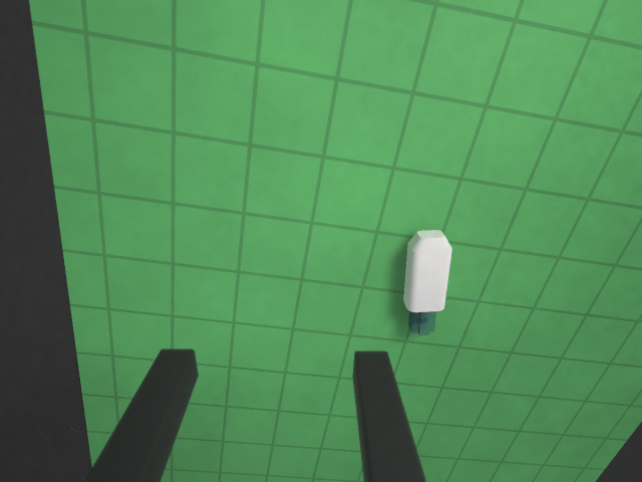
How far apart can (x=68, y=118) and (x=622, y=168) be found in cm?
23.4

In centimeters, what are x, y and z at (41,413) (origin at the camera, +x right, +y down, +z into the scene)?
(-16.1, 9.9, 22.5)

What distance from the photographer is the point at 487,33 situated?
0.15m

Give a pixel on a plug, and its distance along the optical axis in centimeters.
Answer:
(426,279), 17.9 centimeters

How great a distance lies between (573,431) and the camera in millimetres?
251

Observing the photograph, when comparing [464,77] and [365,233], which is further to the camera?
[365,233]

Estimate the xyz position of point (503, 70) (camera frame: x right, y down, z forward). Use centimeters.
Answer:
(7.1, -6.6, 15.3)

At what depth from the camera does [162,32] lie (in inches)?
5.58

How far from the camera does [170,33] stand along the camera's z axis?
0.14 meters

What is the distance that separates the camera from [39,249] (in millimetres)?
179

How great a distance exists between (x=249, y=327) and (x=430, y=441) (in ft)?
0.47

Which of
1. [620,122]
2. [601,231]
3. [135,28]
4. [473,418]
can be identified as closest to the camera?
[135,28]

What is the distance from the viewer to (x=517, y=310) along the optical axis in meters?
0.21

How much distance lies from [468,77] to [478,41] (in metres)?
0.01

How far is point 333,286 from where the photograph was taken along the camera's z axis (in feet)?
0.64

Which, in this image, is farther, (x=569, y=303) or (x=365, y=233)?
(x=569, y=303)

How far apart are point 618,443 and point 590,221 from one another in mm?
176

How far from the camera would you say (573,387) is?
0.23 metres
